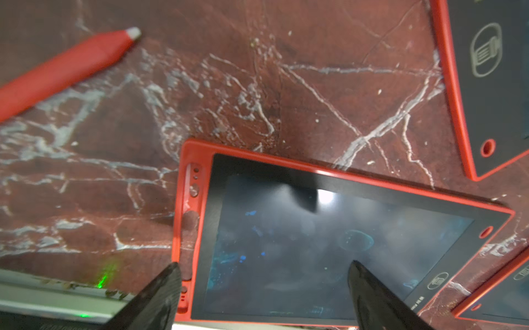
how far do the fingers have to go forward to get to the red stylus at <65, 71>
1.7 centimetres
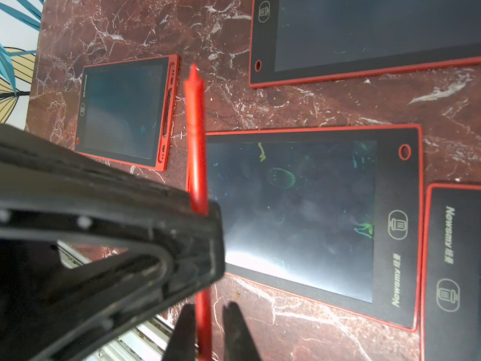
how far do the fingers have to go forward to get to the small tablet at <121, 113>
33.1 centimetres
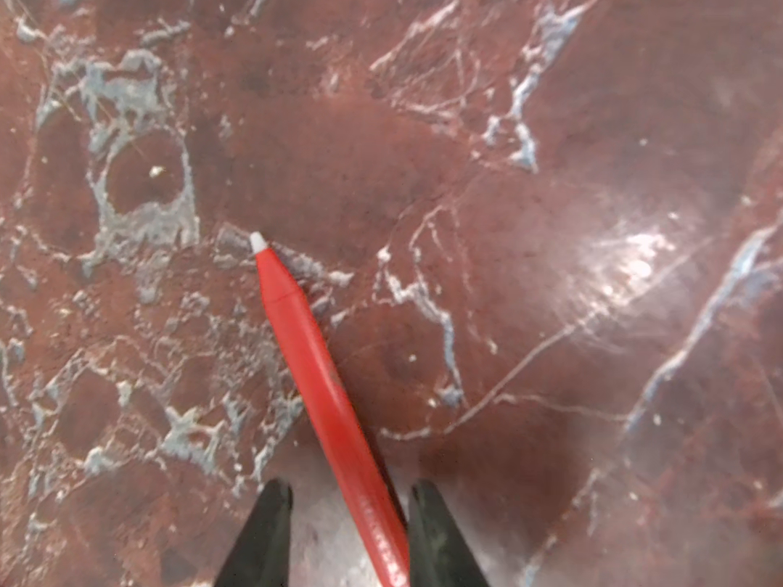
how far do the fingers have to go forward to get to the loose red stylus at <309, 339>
2.0 centimetres
